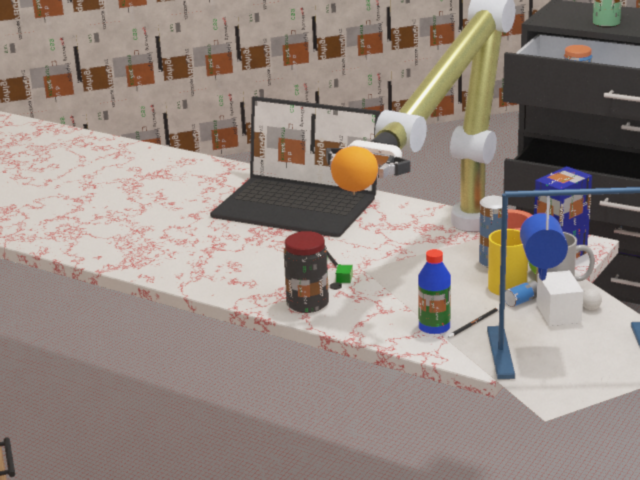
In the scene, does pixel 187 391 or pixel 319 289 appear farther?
pixel 187 391

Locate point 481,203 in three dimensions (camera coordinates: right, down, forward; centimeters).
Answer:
(30.7, -6.9, 245.9)

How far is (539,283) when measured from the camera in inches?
91.88

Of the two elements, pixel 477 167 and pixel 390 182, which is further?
pixel 390 182

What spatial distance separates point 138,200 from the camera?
2854mm

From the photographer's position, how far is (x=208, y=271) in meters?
2.538

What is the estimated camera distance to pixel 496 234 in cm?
241.3

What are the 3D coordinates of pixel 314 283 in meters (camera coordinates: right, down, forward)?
(-0.010, 0.079, 2.344)

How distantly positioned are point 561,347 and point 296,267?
1.602 ft

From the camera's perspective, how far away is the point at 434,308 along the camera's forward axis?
226.5cm

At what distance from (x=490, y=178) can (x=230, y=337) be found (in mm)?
1370

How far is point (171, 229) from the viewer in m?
2.715

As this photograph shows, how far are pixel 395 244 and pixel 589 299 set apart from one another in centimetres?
45.1

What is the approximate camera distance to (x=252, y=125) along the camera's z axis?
113.35 inches

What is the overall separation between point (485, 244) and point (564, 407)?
493 millimetres

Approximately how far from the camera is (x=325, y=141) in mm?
2817

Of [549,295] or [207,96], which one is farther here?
[207,96]
